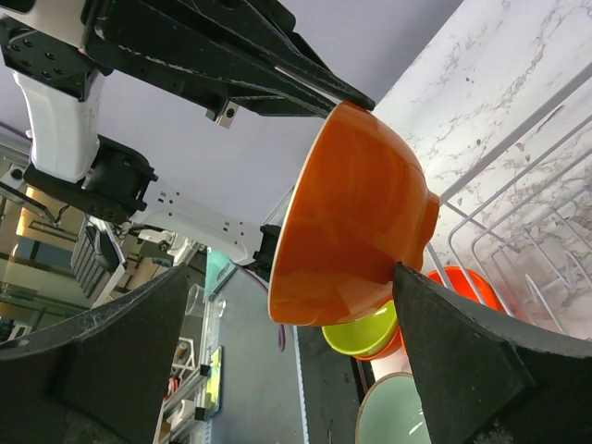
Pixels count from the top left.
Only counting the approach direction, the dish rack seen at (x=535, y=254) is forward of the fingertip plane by 12.6 cm.
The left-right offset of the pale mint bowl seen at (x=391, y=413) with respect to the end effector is 10.6 cm right.
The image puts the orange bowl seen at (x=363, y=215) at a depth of 13.8 cm.
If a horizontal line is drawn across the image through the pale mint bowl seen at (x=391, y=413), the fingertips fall above it.
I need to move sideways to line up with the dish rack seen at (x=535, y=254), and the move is 24.4 cm right.
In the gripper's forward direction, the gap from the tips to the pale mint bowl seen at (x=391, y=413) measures 1.2 cm.
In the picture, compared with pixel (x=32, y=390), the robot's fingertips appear higher.
